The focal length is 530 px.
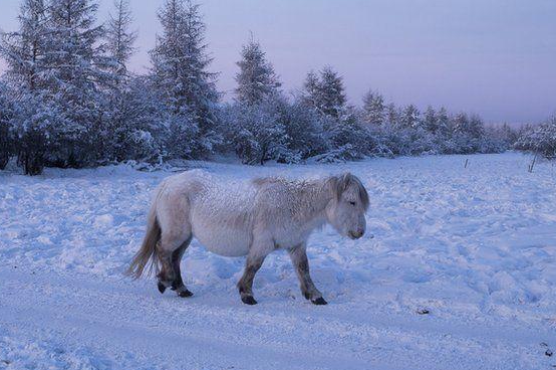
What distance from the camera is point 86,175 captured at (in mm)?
19635

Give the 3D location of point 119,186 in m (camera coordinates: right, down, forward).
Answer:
(-5.01, 0.04, 16.55)

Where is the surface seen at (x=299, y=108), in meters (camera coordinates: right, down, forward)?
(1.37, -5.07, 34.93)

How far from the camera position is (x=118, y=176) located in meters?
19.7

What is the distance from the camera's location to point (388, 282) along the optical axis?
7316mm

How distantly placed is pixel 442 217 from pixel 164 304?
7970mm

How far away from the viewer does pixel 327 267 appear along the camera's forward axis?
25.8 feet

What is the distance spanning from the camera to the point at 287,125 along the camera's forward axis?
34008 millimetres

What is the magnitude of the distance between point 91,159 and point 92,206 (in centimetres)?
977

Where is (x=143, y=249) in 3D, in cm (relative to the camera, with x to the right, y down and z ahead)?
(-179, 85, 701)

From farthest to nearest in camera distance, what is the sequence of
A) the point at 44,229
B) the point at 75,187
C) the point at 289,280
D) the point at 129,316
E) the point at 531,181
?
1. the point at 531,181
2. the point at 75,187
3. the point at 44,229
4. the point at 289,280
5. the point at 129,316

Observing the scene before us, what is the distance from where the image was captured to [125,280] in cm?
736

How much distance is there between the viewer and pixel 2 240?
9.07 metres

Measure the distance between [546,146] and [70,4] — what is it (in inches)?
1164

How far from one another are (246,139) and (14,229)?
2083 cm

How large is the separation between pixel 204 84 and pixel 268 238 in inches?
1009

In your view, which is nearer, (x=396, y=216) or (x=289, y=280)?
(x=289, y=280)

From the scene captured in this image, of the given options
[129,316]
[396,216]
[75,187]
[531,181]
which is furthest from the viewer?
[531,181]

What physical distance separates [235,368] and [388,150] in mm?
41175

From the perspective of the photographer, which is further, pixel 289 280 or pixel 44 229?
pixel 44 229

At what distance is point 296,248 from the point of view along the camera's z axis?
6.66 m

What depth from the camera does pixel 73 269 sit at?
7.64 m

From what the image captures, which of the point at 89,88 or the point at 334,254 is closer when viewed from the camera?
the point at 334,254
